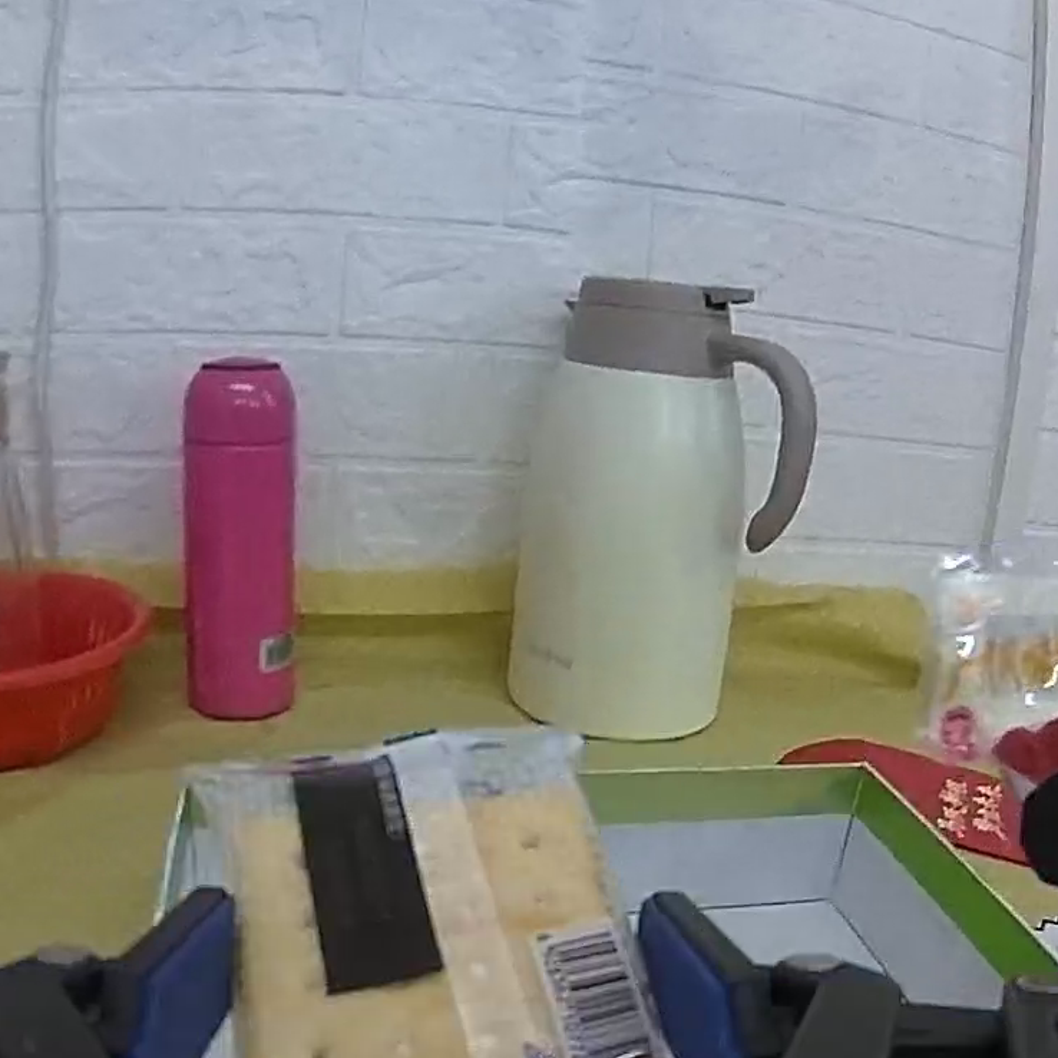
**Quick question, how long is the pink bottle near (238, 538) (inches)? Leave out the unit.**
8.0

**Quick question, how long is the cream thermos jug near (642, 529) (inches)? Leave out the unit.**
10.4

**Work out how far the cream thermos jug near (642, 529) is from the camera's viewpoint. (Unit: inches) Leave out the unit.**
22.7

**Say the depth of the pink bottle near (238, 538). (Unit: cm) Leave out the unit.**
57.2

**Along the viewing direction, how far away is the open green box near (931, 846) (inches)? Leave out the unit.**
14.9

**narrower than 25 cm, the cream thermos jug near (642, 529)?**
Yep

